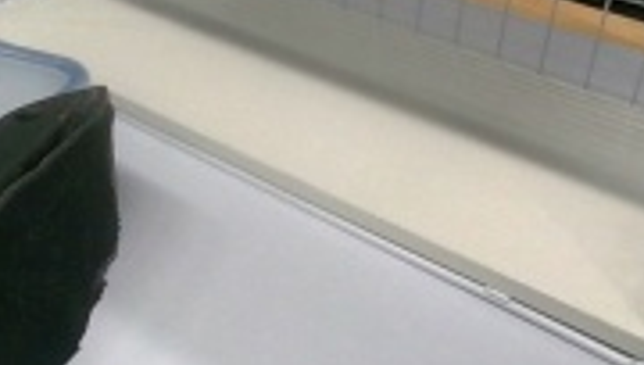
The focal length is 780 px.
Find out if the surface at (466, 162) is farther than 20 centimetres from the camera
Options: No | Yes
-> Yes
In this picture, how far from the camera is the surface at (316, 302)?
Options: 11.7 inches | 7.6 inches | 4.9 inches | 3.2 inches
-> 11.7 inches
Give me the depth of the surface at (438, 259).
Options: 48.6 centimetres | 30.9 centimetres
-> 30.9 centimetres
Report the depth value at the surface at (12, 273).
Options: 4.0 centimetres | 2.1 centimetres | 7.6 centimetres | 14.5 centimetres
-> 7.6 centimetres
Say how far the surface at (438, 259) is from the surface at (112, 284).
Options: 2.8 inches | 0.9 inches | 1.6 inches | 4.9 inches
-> 4.9 inches
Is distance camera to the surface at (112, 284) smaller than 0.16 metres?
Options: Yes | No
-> No
